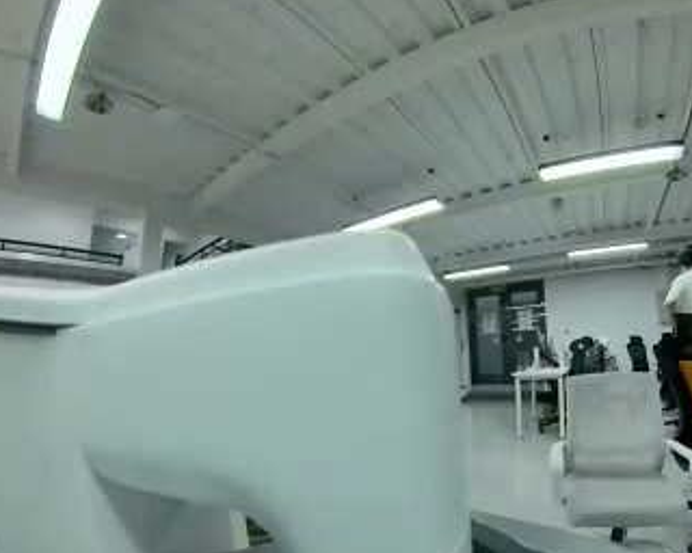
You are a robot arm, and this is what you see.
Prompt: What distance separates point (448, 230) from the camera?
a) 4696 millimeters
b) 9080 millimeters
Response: a

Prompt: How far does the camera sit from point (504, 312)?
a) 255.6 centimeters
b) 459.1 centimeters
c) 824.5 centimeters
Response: b

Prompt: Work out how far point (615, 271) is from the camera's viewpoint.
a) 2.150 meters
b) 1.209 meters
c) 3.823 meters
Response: c

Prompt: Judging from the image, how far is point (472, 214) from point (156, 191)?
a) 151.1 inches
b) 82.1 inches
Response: a

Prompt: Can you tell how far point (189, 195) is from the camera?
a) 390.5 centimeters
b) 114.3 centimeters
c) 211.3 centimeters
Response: a

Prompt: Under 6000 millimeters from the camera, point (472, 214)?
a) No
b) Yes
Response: b

